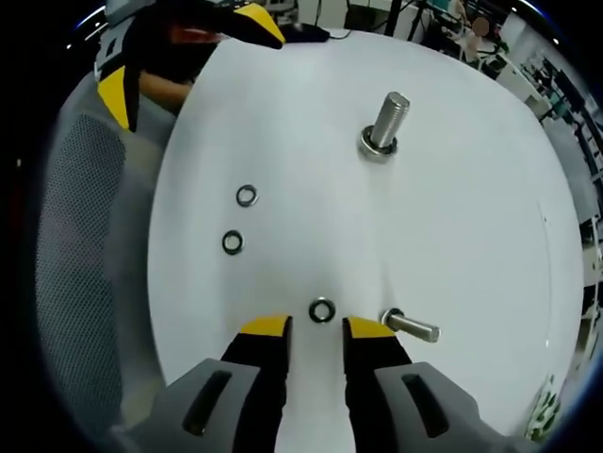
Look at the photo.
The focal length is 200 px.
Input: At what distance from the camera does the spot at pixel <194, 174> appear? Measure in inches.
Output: 6 in
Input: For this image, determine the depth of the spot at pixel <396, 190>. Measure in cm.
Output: 16 cm
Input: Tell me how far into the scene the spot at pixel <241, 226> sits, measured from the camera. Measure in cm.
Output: 15 cm
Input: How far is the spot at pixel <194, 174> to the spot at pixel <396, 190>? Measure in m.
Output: 0.19 m
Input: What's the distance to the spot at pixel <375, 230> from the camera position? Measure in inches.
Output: 6 in
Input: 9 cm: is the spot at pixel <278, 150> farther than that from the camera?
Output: Yes
